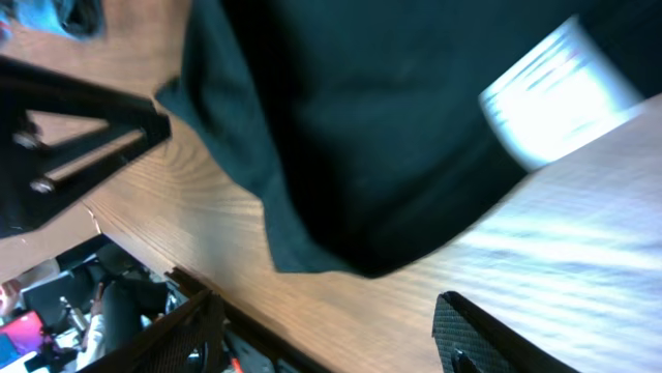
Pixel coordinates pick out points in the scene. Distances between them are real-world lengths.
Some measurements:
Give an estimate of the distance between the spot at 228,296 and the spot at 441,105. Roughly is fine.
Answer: 357 mm or so.
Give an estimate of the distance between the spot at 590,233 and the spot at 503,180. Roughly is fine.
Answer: 39 mm or so.
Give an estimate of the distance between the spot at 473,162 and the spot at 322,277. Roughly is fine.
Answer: 161 mm or so.
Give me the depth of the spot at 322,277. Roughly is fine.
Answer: Looks like 270 mm.
